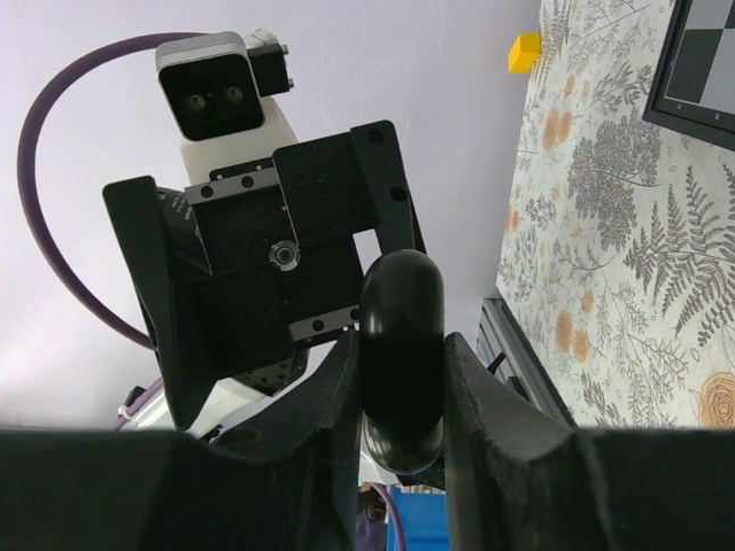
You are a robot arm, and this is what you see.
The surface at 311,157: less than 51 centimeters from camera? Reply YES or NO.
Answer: YES
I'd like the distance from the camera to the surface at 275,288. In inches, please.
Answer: 9.8 inches
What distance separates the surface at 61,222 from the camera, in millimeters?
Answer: 746 millimeters
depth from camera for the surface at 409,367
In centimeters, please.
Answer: 12.9 centimeters
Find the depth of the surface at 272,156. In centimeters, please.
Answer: 24.3 centimeters
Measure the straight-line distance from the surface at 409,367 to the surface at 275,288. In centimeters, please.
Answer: 13.2 centimeters
